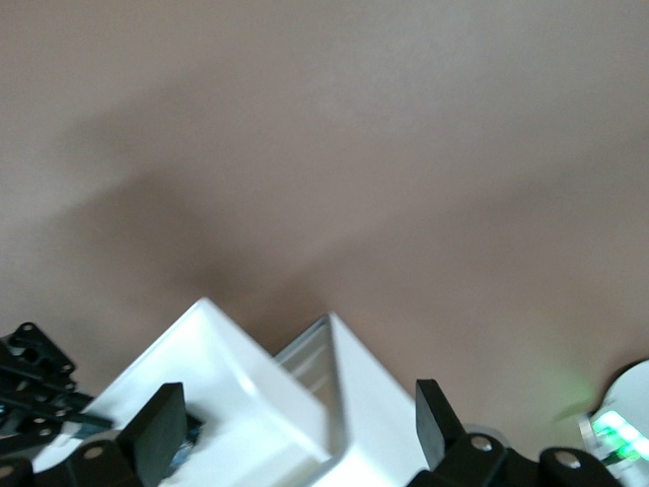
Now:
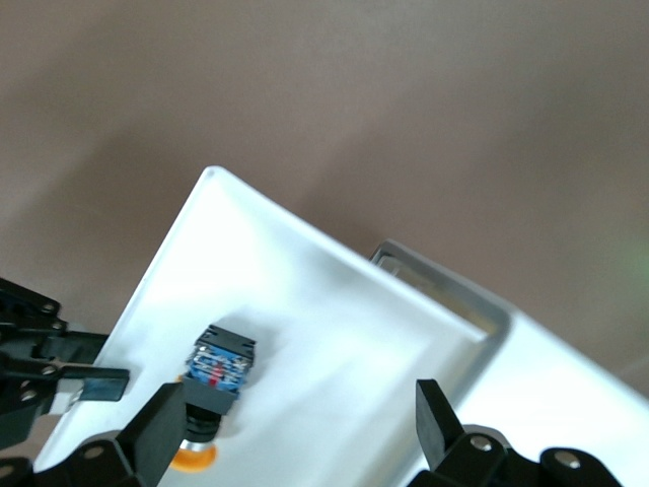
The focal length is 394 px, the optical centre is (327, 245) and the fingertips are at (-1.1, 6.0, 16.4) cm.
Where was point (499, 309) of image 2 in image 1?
[347, 437]
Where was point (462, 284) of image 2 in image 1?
[348, 395]
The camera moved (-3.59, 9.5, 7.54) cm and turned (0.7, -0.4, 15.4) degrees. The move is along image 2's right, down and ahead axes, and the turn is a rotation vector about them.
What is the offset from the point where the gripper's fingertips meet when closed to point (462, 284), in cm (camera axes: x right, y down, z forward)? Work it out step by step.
In image 1: (348, 395)
Lens distortion: small
With the camera's turn undone = (348, 395) rotated by (-0.7, 0.4, -15.4) degrees = (391, 389)
Shift in y = 389 - 284 = 105 px
Pixels from centre = 389 - 245 = 144 px
Depth = (focal length * move down - pixels from centre * move ahead) / shift = (394 * 9.5 - 144 * 7.54) / 105 = (3743 - 1085.76) / 105 = 2657.24 / 105 = 25.3 cm
Right of the camera = (x - centre x) * depth / focal length = (462 - 327) * 25.3 / 394 = 8.7 cm
Down from the camera = (y - centre y) * depth / focal length = (284 - 245) * 25.3 / 394 = 2.5 cm
From the fingertips = (right, down, depth) - fingertips = (8.7, 2.5, 25.3) - (-1.1, 6.0, 16.4) = (9.8, -3.5, 8.9) cm
Would the fingertips close on that exact spot? no
